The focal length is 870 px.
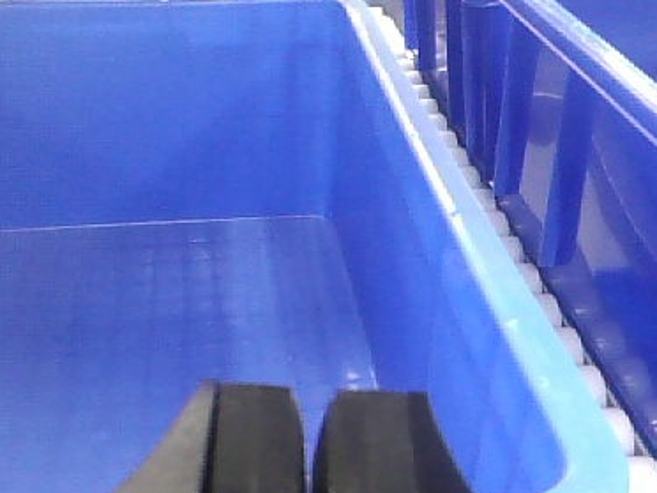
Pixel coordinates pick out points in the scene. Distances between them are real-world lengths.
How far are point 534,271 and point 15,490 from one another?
0.34m

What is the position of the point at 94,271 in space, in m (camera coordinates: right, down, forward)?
(-0.148, 0.016, 0.546)

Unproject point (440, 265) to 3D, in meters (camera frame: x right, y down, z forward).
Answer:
(0.042, 0.007, 0.331)

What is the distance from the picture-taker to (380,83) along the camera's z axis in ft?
1.43

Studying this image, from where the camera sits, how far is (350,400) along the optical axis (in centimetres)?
11.3

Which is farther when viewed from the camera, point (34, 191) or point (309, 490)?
point (34, 191)

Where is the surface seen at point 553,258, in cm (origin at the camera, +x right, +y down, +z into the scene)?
(13.9, 0.8, 55.0)

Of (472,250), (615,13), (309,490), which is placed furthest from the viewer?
(615,13)

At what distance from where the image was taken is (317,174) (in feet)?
1.92

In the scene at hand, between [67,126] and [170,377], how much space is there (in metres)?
0.19

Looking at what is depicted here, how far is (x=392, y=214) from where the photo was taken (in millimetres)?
413

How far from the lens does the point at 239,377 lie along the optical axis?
1.541 ft

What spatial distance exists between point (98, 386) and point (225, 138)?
19.1 cm

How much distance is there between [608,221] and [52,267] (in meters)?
0.33

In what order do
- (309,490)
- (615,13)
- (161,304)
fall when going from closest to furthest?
(309,490) → (161,304) → (615,13)

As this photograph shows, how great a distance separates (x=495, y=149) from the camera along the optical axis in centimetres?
62.0

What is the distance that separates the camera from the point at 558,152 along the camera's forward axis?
1.676 ft

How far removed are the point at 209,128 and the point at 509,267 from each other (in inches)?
12.54

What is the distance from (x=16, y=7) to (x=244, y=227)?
197mm

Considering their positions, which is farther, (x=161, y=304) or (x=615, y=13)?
(x=615, y=13)

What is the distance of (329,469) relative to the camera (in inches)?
3.92

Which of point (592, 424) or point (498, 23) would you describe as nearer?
point (592, 424)

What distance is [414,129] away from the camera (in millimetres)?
383
